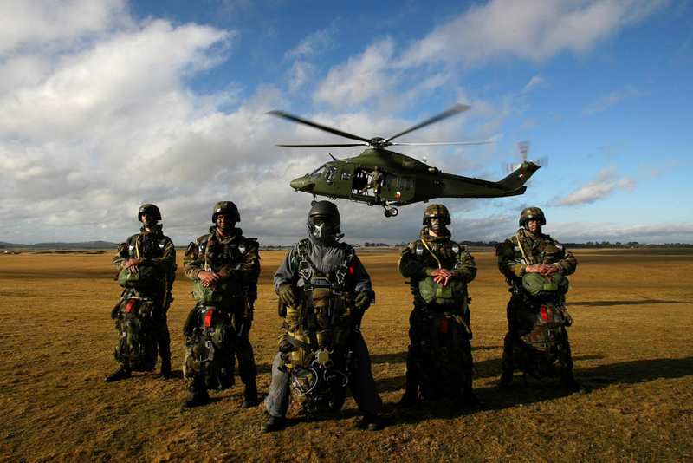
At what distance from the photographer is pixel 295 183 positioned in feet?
64.7

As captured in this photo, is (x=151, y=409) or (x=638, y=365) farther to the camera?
(x=638, y=365)

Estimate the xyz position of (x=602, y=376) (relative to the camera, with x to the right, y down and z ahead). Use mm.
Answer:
(4278, 2425, 6277)

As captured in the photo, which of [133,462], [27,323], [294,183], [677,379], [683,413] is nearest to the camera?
[133,462]

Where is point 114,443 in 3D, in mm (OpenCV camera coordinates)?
(-2559, 2339, 4148)

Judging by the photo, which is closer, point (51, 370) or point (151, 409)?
point (151, 409)

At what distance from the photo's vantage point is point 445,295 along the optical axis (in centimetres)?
514

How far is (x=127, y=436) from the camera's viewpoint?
14.1 ft

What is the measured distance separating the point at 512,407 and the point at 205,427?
3.99 metres

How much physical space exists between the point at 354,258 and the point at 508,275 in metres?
2.87

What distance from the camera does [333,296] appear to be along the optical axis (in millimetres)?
4422

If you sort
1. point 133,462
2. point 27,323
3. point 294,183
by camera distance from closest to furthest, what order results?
point 133,462, point 27,323, point 294,183

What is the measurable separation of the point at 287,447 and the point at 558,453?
2.88 metres

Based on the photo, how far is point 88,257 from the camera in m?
61.4

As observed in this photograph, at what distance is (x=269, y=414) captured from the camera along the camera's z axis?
4582 millimetres

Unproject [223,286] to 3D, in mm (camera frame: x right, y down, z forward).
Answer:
(-1704, 759, 5184)

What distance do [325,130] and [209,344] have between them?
12151 millimetres

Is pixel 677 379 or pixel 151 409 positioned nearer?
pixel 151 409

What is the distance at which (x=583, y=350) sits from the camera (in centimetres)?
809

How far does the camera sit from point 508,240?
6254mm

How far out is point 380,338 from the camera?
9375mm

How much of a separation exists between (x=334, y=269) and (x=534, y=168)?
19407mm

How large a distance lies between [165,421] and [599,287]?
1019 inches
